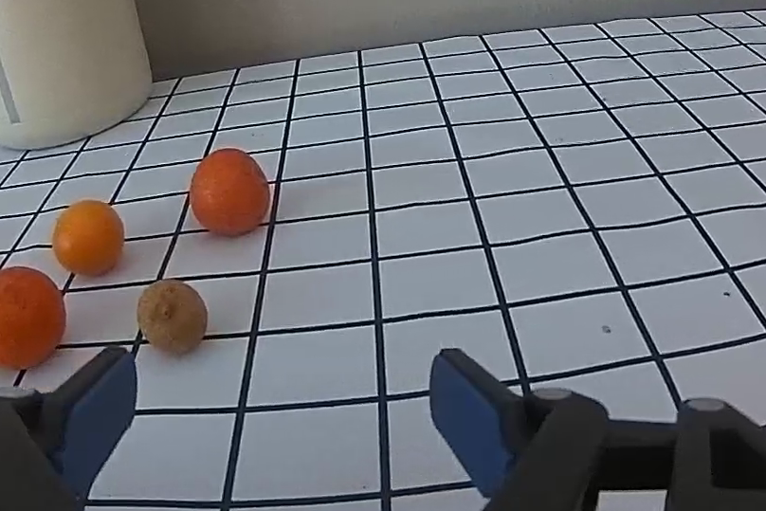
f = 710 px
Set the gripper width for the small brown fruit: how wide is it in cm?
3
